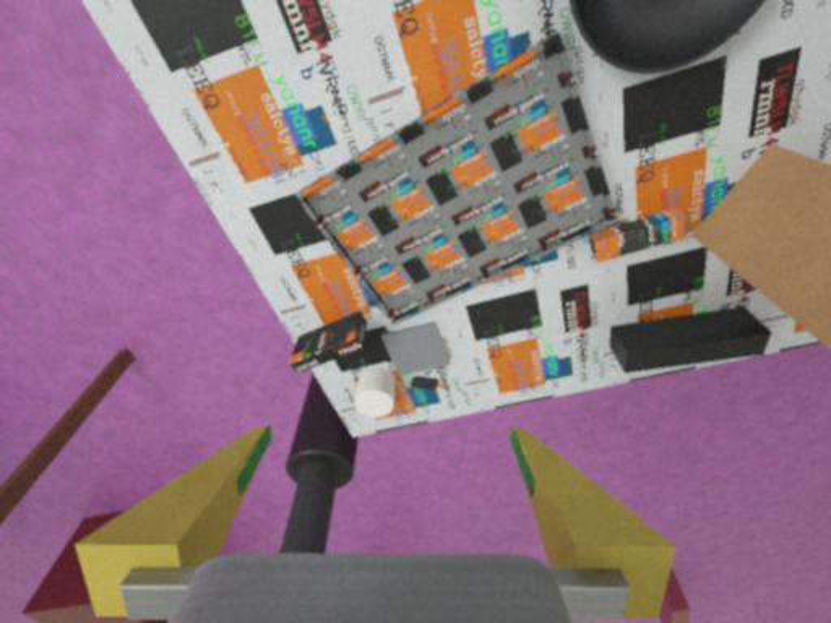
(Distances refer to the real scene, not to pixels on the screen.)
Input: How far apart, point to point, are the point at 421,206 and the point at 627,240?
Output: ~18.0 cm.
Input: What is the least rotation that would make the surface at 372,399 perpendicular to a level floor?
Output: ~88 degrees.
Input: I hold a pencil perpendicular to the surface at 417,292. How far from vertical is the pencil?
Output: ~0 degrees.
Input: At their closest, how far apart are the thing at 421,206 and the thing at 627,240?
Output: ~0.6 cm.
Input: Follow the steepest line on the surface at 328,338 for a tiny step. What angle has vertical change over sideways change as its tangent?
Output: ~89 degrees.
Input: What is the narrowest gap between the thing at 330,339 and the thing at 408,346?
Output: ~2.2 cm.
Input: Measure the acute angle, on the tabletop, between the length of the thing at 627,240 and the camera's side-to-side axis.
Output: ~20 degrees.
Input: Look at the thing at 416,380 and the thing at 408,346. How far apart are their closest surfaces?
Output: ~0.8 cm.
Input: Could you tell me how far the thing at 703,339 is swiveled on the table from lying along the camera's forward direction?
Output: ~78 degrees.
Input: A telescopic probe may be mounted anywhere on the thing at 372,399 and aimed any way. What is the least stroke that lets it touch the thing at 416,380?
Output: ~1.8 cm.
